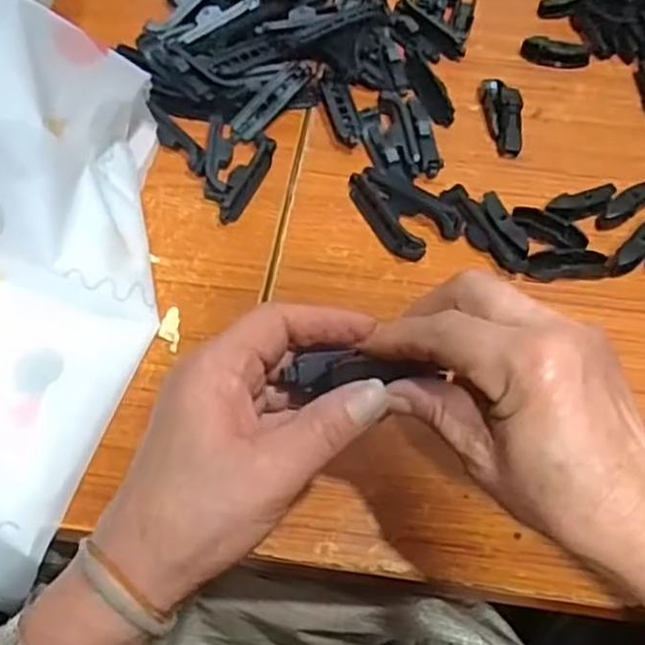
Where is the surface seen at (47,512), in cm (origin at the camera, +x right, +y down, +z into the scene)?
(-14.4, 10.0, 38.6)

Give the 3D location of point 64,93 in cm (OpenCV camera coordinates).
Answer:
(-14.7, -13.1, 42.9)

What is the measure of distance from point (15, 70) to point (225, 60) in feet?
0.599

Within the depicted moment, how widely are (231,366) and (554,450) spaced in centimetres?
12.5

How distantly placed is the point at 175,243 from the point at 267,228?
0.198ft

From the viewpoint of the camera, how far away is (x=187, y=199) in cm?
49.9

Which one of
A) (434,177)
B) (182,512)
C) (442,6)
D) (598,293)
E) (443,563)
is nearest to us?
(182,512)

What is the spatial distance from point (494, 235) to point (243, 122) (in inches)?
7.56

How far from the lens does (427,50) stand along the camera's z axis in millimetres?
556

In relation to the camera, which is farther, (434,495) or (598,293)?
(598,293)

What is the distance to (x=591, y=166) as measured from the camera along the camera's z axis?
50.9 cm

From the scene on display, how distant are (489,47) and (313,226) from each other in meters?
0.217

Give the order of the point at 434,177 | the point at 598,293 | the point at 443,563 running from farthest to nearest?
the point at 434,177
the point at 598,293
the point at 443,563

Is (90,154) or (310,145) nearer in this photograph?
(90,154)

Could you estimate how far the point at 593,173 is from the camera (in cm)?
50.5

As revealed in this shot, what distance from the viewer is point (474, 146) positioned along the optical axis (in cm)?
52.0

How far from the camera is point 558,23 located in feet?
1.916

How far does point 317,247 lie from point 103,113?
0.507 ft

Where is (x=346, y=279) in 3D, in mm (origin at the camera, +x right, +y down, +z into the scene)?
(15, -27, 463)

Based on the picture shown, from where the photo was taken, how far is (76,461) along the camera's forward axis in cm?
40.1

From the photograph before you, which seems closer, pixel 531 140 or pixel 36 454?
pixel 36 454

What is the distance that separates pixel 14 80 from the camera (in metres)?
0.380

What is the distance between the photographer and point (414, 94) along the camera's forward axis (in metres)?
0.538
